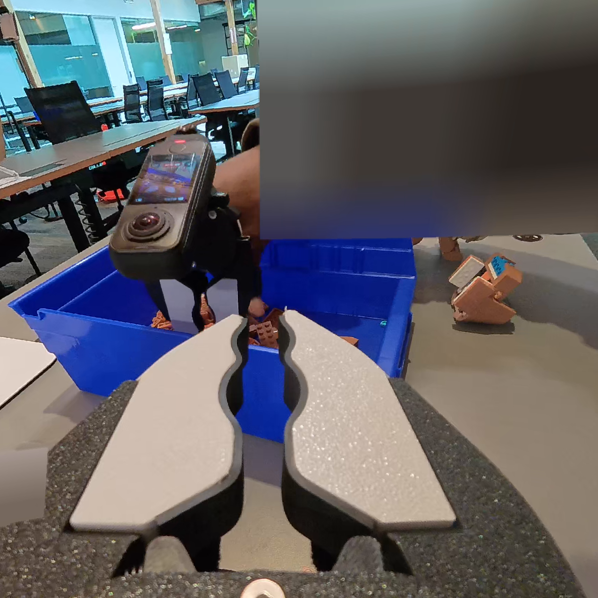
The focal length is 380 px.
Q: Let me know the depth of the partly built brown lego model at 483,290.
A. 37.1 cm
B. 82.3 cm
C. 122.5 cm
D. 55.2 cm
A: A
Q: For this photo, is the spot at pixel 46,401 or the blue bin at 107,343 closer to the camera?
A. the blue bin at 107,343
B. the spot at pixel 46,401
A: A
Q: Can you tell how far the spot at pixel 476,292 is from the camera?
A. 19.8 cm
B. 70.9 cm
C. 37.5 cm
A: C
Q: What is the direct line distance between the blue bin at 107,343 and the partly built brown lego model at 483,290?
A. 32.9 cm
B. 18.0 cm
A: A
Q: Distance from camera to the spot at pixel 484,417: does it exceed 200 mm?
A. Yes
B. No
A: A
